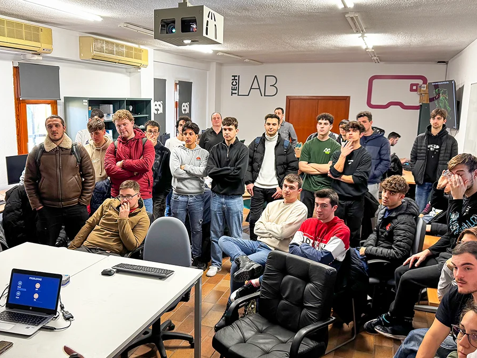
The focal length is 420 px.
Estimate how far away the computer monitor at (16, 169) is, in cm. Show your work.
Endpoints: (16, 155), (16, 183)
Physical size: about 35.9 cm
Size in the image = 183 - 155 = 28 px
Distance = focal length * physical size / size in the image = 420 * 35.9 / 28 = 538.5 cm
